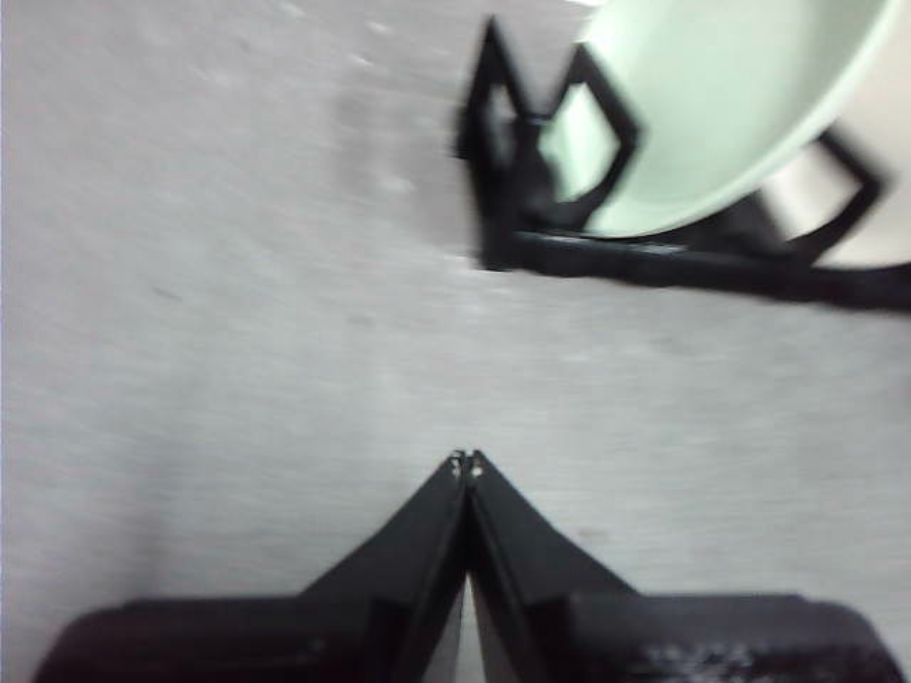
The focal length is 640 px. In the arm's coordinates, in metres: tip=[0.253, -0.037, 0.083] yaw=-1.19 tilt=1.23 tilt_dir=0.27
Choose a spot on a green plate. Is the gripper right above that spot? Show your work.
Green plate: at (712, 107)
Going straight down, the gripper lands at: (384, 640)
Gap right in the picture: about 0.116 m
Gap up in the picture: about 0.227 m
Picture right, in the arm's axes = (cos(yaw), sin(yaw)) = (cos(-1.19), sin(-1.19)) = (0.372, -0.928)
Picture up, in the arm's axes = (-sin(yaw), cos(yaw)) = (0.928, 0.372)
Move = gap right * picture right + gap up * picture up = 0.116 * (0.372, -0.928) + 0.227 * (0.928, 0.372) = (0.254, -0.023) m
New position = tip + move = (0.253, -0.037) + (0.254, -0.023) = (0.507, -0.060) m
Distance to move = sqrt(0.254^2 + (-0.023)^2) = 0.255 m
Lined up (within 0.02 m)? 0.255 >= 0.02, so no
